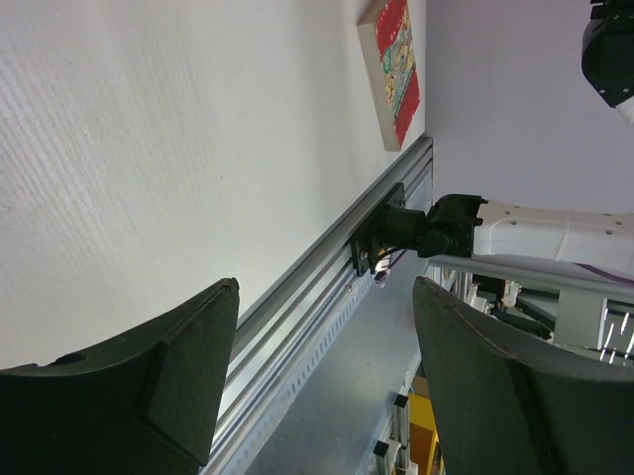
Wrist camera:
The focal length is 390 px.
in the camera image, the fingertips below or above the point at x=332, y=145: below
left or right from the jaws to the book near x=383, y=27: right
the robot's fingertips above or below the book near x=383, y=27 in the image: below
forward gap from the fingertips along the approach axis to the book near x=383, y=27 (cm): 42.2
